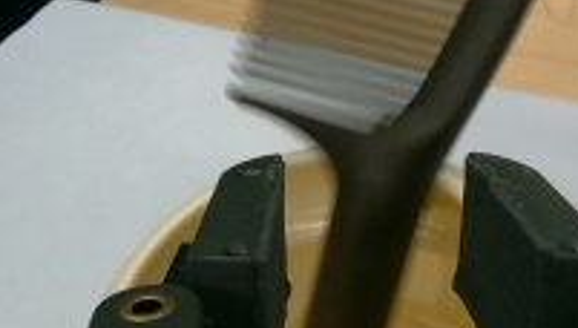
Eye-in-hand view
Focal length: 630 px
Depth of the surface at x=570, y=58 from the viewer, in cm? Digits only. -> 30.8
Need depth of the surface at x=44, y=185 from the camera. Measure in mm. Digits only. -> 334
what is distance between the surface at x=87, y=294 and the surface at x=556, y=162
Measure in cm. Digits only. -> 20.4
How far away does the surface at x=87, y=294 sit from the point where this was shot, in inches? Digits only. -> 10.8
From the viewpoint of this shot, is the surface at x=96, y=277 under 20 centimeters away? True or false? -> False.
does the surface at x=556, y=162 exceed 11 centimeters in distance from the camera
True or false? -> True.
